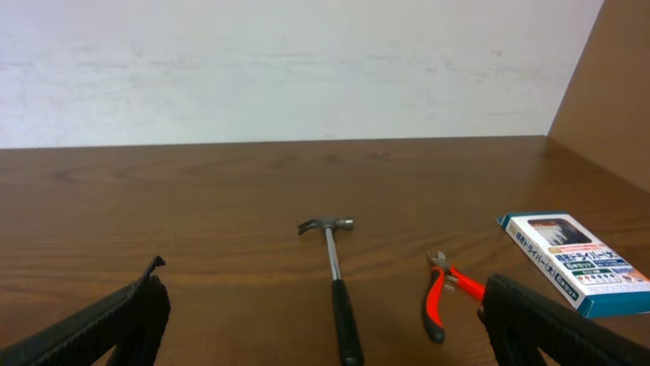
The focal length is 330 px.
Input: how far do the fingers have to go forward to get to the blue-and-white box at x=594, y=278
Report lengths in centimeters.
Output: about 17.1 centimeters
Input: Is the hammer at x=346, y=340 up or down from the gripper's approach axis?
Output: down
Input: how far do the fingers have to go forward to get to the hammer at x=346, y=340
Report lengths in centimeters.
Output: about 11.3 centimeters
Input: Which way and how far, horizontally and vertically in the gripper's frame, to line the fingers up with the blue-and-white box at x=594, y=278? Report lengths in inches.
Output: right by 10.0 inches, down by 5.4 inches
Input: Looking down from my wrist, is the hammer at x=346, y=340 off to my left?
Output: no
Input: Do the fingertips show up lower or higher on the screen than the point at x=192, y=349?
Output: higher
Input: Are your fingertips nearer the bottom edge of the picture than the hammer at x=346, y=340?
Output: no
